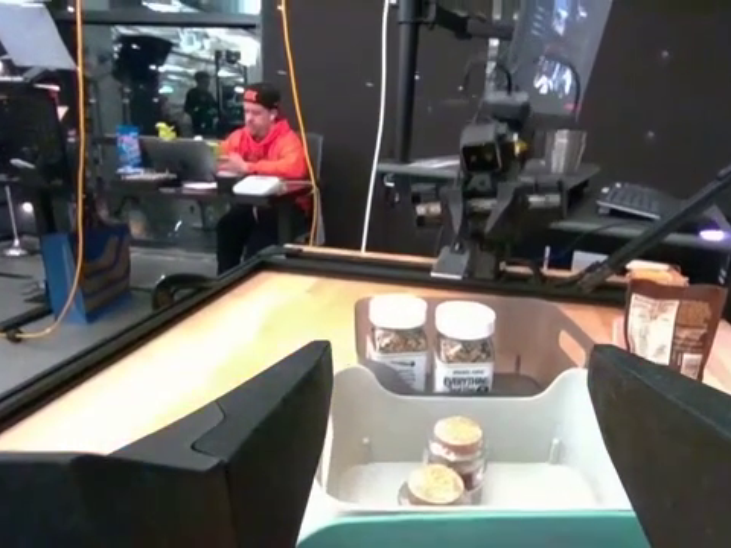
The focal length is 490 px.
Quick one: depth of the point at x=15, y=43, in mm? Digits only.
2569

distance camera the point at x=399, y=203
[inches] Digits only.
48.8

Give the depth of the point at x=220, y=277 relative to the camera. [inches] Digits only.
28.6

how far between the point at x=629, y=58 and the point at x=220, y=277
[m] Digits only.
2.857

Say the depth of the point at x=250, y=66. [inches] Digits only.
136.8

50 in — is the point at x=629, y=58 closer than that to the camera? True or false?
false

